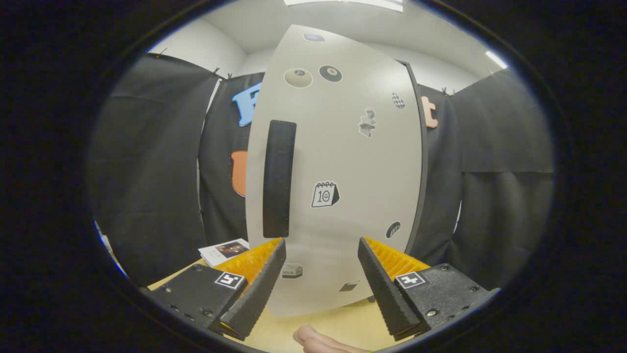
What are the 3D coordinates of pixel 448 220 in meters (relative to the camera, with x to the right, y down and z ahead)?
(0.830, 0.278, 0.748)

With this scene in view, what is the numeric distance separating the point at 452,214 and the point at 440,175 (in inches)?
12.41

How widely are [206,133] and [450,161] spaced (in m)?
1.569

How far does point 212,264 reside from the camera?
43.9cm

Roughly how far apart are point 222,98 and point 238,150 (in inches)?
19.56

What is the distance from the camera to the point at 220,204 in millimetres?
844

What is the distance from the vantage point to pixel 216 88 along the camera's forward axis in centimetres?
79.0

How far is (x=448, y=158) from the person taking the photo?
73.4 centimetres

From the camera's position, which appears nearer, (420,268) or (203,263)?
(420,268)

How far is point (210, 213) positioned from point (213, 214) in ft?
0.080

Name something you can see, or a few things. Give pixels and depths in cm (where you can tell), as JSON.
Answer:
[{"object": "light wooden table", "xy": [338, 326]}, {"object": "tall shoe cabinet door", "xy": [338, 166]}, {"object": "small printed booklet", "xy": [225, 251], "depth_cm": 56.1}]

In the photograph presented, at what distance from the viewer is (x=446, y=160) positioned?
73.6 cm

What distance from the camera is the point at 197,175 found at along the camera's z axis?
0.831 meters

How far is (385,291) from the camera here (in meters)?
0.070

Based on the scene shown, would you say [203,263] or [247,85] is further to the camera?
[247,85]

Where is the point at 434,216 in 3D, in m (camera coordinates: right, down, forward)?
(0.699, 0.235, 0.762)

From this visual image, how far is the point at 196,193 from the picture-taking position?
2.653ft

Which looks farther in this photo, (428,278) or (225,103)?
(225,103)
